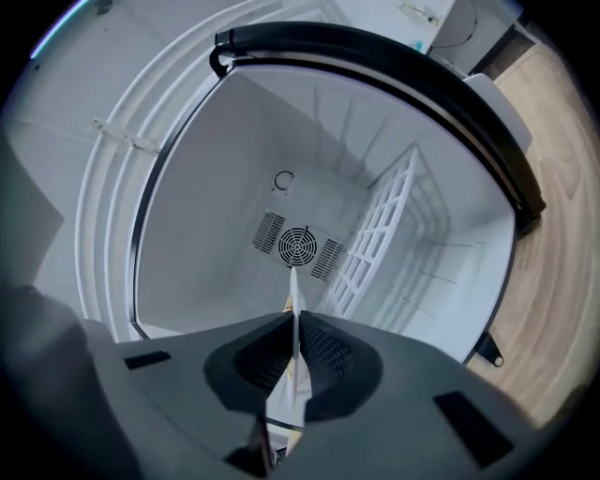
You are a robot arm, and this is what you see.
Which is closer to the camera if you compare point x=208, y=212 and the round fan grille located at x=296, y=246?
Answer: Point x=208, y=212.
Which one is deeper in the image, point x=337, y=115 or point x=398, y=262?
Answer: Point x=398, y=262.
what is distance of point x=328, y=171 to the camera
Answer: 27.1 centimetres.
Now determine: point x=373, y=179 or point x=420, y=190, which is farther from the camera?
Answer: Point x=373, y=179.
Depth to point x=319, y=151, please.
Answer: 22.3 centimetres.
Point x=319, y=151 and the round fan grille located at x=296, y=246: distance?
Answer: 19.1 centimetres.
